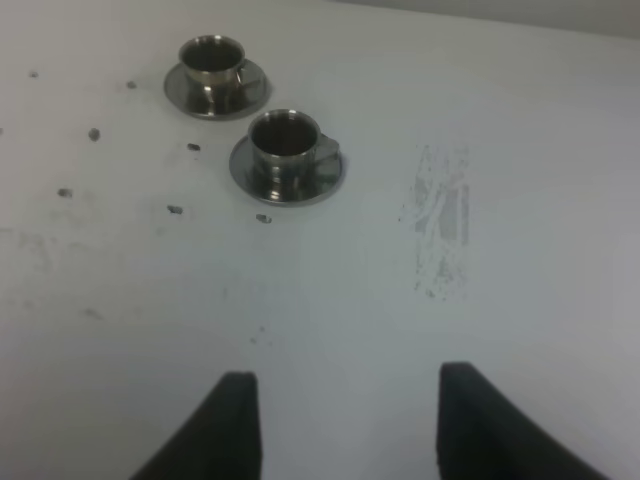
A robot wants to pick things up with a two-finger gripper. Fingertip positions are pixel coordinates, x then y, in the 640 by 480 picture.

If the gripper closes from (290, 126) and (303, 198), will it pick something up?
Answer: Yes

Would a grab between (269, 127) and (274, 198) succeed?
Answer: Yes

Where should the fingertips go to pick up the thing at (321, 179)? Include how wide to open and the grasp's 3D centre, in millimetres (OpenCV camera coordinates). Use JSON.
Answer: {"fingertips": [[233, 179], [341, 170]], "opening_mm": 89, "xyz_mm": [-24, -57, 492]}

